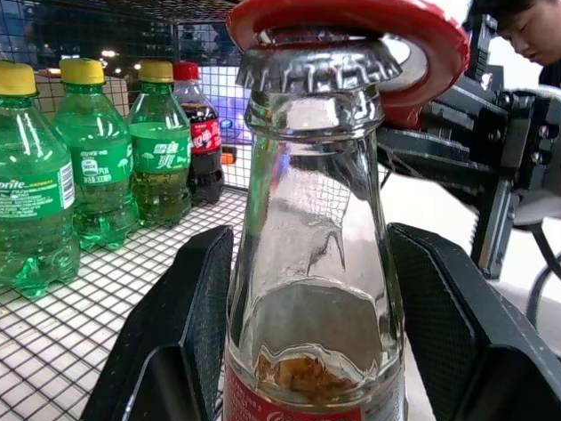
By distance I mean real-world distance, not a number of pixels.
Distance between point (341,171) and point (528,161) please Approximately 4 in
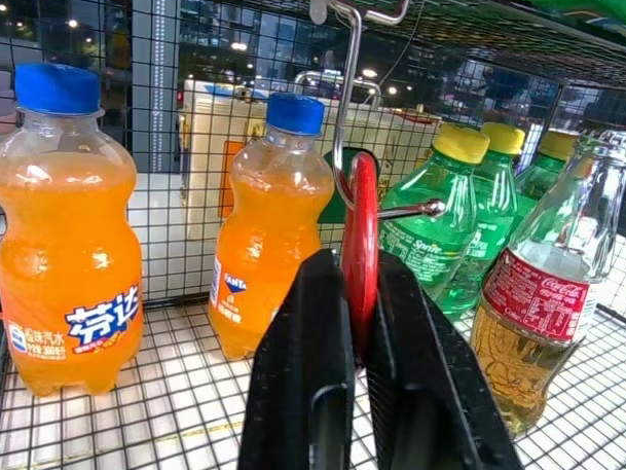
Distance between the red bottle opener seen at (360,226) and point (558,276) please Approximately 7 in
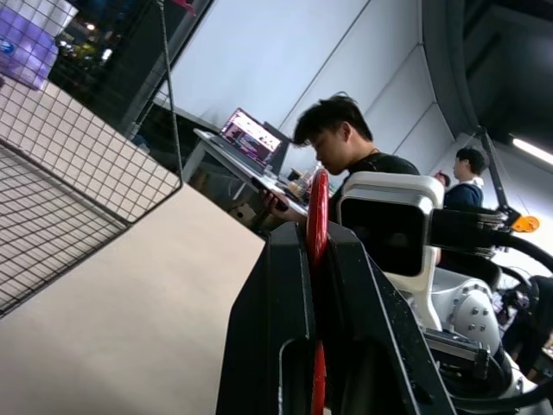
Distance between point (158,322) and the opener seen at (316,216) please Approximately 9 in
